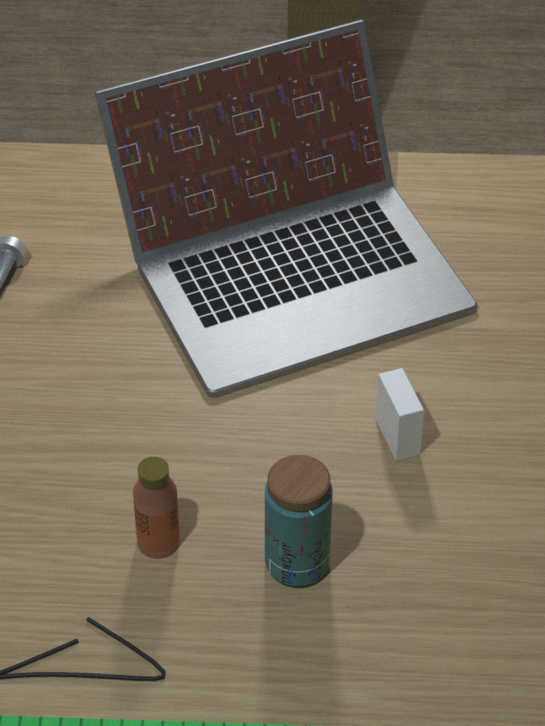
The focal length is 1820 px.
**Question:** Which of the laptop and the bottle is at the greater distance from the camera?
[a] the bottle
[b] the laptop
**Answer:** b

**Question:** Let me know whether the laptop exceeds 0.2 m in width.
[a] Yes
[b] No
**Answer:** a

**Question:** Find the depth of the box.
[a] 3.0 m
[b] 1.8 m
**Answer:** b

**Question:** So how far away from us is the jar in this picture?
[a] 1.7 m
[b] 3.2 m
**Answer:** a

